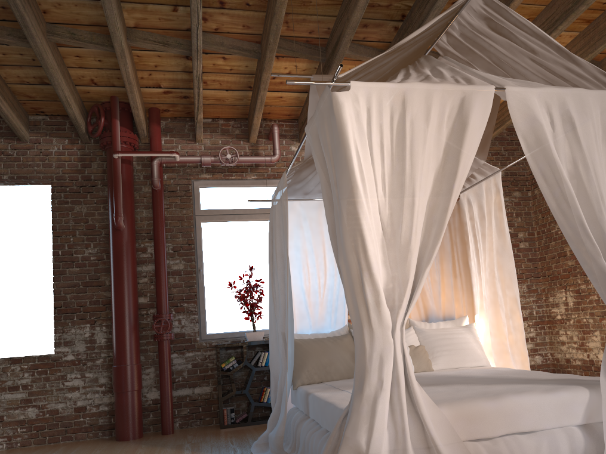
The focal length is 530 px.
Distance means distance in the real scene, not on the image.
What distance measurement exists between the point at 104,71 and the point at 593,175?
167 inches

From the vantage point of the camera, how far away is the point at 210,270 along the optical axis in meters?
5.87

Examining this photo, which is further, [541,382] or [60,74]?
[60,74]

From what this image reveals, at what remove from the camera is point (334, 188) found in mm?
2665

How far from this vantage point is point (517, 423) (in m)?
2.55

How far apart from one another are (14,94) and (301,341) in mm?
3684

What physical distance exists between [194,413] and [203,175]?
8.46ft

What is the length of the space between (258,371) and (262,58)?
125 inches

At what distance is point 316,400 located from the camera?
132 inches

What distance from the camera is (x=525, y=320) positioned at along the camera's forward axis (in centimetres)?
634

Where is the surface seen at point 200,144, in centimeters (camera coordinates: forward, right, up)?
(605, -114, 91)

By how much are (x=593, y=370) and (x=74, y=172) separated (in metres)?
6.03

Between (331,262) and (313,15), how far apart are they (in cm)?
207

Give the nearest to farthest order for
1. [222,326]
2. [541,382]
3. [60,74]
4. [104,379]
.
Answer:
[541,382], [60,74], [104,379], [222,326]

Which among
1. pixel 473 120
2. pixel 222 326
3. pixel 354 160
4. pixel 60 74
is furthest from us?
pixel 222 326

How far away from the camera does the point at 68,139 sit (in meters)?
5.79

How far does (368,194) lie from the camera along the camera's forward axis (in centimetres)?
249

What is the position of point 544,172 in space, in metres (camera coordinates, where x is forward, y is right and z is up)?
(2.74, 1.27, 0.29)

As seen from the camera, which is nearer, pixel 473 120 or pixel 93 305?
pixel 473 120

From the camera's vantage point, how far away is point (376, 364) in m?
2.35

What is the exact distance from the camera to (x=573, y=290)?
5.91 m

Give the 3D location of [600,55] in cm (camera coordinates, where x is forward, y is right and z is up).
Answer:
(537, 301, 174)

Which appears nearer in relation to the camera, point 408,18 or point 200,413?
point 408,18
